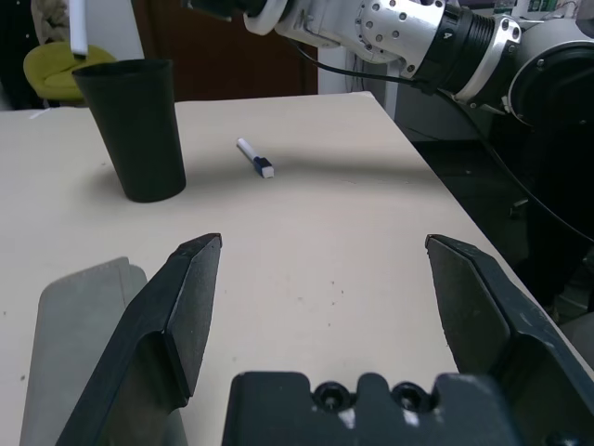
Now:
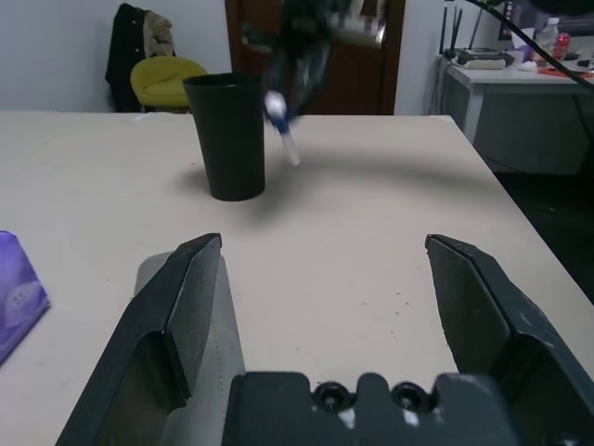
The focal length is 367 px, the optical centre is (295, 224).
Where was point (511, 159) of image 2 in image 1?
[430, 128]
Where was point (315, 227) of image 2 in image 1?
[244, 221]
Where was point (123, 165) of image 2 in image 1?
[19, 173]
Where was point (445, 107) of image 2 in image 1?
[365, 82]
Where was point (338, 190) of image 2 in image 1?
[265, 179]
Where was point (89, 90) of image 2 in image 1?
out of view
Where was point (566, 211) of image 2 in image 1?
[481, 173]
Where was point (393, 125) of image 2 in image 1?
[316, 105]
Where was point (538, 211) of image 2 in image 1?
[458, 175]
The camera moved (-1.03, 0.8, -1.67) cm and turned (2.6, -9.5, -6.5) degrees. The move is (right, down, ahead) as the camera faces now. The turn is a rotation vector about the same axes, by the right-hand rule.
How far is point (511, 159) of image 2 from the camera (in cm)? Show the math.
Same point in image 1: (430, 128)
Lens distortion: small
With the camera's turn undone = (430, 128) rotated by (-2.6, 9.5, 6.5) degrees = (512, 159)
Parallax in x = 512 - 511 = 1 px, too small to triangulate
Depth by eye ≈ 225.5 cm
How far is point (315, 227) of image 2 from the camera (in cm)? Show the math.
Same point in image 1: (244, 221)
Lens distortion: small
With the camera's turn undone = (244, 221) rotated by (-2.6, 9.5, 6.5) degrees = (305, 235)
Parallax in x = 305 - 315 = -10 px
Pixels from centre = 305 - 295 = 10 px
Depth = (focal length * move right - pixels from centre * move ahead) / parallax = (367 * (-1.03) - 10 * (-1.67)) / (-10) = (-378.01 - (-16.7)) / (-10) = -361.31 / (-10) = 36.1 cm
